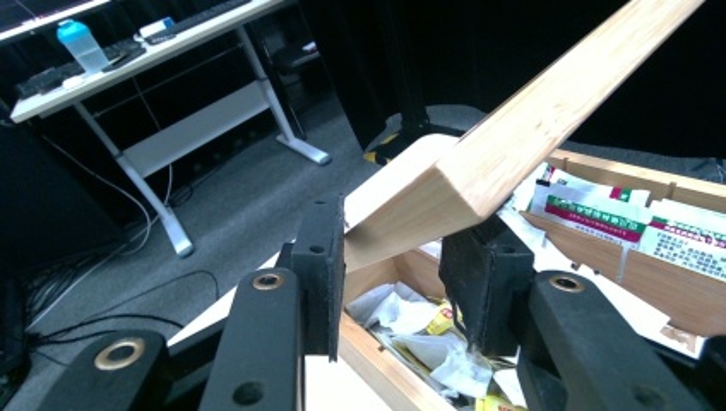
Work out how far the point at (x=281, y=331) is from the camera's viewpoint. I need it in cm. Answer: Approximately 5.8 cm.
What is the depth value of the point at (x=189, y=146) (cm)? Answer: Roughly 174.6 cm from the viewpoint.
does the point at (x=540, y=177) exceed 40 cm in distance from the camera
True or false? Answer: False.
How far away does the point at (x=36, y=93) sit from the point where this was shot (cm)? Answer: Roughly 120.1 cm from the viewpoint.
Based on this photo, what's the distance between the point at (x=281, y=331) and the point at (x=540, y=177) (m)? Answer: Straight line: 0.285 m.
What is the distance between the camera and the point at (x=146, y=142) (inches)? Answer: It's 63.7 in away.
